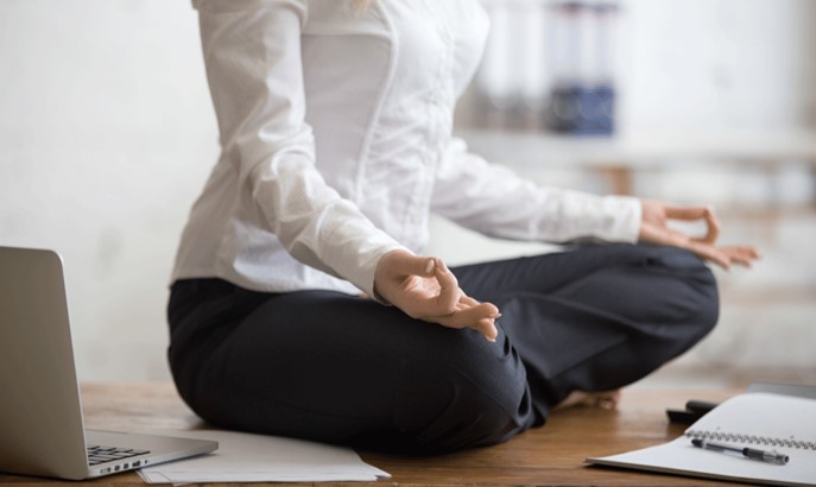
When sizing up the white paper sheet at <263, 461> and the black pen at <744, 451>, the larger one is the white paper sheet.
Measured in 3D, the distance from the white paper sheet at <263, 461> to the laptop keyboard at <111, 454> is 0.18 meters.
